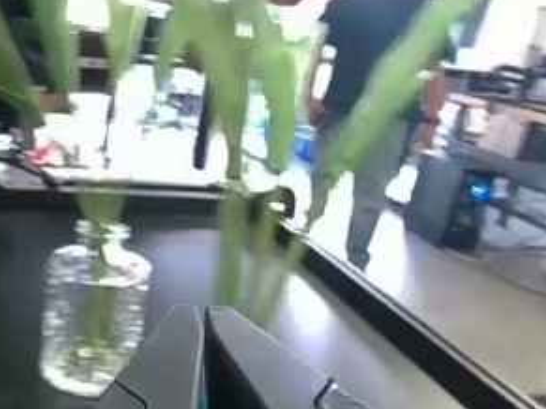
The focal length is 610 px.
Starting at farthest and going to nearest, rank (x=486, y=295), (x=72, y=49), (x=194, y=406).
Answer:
(x=486, y=295) > (x=72, y=49) > (x=194, y=406)

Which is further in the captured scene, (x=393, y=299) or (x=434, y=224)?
(x=434, y=224)

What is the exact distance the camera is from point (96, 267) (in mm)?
370

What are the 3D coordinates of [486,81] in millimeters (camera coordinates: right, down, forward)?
(1208, -706, 3861)

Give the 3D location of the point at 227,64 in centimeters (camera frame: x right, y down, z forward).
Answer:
(-1.9, -5.5, 24.6)

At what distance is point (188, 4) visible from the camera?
0.250 meters

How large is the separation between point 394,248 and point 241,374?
11.015 feet

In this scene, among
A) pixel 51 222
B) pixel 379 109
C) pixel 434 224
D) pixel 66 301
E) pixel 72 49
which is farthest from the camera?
pixel 434 224

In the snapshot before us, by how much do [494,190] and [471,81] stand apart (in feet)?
2.411

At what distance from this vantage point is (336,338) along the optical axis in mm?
528

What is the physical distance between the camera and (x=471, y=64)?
3.982 m

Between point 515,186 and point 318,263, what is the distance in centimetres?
314.0

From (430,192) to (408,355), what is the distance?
10.440ft

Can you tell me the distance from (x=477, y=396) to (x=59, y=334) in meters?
0.304

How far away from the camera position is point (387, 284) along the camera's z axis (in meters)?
2.890

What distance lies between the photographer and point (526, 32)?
4008 mm

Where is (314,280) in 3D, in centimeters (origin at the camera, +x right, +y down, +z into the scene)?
(4.0, 7.9, 65.3)

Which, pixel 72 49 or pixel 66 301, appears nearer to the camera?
pixel 72 49

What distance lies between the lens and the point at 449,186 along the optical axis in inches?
137.42

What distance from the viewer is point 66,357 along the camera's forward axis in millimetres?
374

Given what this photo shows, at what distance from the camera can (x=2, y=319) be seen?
43.9cm

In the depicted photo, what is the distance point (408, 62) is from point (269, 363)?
200 mm

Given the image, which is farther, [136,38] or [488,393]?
[488,393]
